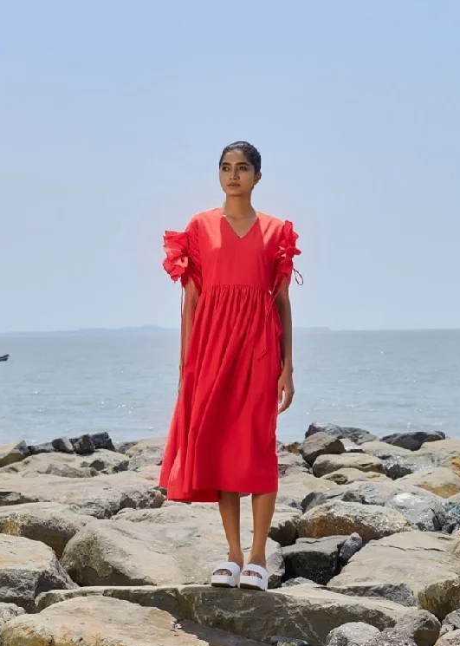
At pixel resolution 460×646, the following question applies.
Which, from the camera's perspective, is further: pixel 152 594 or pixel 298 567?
pixel 298 567

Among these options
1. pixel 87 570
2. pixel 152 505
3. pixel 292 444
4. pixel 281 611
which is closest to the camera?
pixel 281 611

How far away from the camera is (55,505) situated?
21.4 ft

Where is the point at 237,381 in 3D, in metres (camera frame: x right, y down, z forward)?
(0.04, 0.26, 4.59)

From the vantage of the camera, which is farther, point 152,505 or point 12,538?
point 152,505

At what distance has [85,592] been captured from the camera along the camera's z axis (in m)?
4.43

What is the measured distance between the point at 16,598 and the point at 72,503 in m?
2.71

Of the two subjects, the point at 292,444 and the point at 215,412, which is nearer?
the point at 215,412

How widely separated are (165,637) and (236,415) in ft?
3.54

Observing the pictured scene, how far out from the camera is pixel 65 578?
492cm

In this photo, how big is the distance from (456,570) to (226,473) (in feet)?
5.53

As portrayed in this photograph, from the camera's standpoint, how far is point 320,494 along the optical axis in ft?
25.6

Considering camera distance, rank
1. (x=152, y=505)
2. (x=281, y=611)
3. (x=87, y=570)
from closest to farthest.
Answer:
1. (x=281, y=611)
2. (x=87, y=570)
3. (x=152, y=505)

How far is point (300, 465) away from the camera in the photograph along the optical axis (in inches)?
454

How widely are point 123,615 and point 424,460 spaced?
29.7ft

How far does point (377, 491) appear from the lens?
767 cm

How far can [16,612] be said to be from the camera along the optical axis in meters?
4.27

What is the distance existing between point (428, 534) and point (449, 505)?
1645mm

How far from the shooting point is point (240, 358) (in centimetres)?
460

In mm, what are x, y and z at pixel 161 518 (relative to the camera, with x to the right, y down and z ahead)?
(-417, 1189, 6158)

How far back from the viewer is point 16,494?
24.9 feet

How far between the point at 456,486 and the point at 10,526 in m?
5.02

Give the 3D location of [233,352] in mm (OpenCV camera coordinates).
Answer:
(16, 133, 4577)
